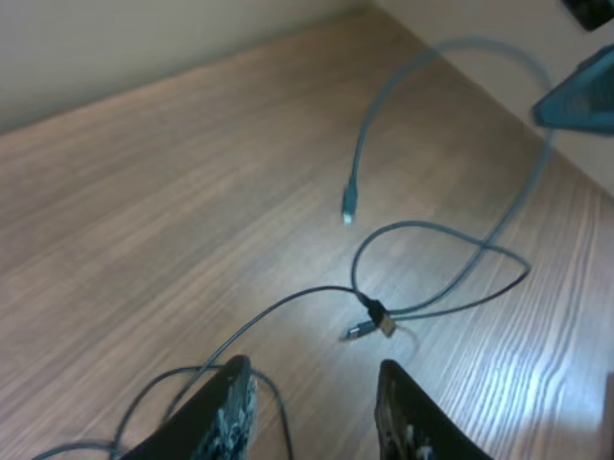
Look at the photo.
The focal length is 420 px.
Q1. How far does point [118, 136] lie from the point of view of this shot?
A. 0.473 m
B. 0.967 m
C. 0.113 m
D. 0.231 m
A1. A. 0.473 m

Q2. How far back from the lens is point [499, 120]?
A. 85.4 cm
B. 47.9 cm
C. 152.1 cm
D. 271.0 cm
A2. A. 85.4 cm

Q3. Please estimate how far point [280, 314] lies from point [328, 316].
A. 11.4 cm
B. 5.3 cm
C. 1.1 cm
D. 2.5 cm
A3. B. 5.3 cm

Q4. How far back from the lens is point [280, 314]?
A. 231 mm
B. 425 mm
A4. B. 425 mm

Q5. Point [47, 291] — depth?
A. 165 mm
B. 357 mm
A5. B. 357 mm

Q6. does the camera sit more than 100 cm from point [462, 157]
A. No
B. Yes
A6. A. No

